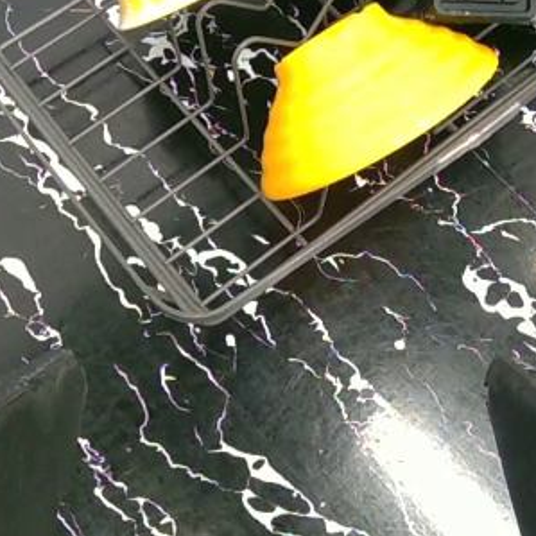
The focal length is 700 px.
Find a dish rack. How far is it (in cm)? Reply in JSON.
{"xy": [144, 121], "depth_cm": 41.0}
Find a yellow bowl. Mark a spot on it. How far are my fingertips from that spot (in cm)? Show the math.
Where the fingertips would meet: pixel (287, 375), depth ≈ 14.9 cm
Yellow bowl: pixel (384, 76), depth ≈ 29.2 cm
Forward = object depth - fingertip depth = 29.2 - 14.9 = 14.3 cm
Right of the fingertips ≈ 3.9 cm
Down from the fingertips ≈ -10.6 cm
Straight-line distance = √(forward² + right² + down²) = √(14.3² + 3.9² + (-10.6)²) = 18.2 cm
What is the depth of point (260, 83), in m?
0.420
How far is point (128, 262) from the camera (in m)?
0.384
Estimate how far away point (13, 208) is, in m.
0.391
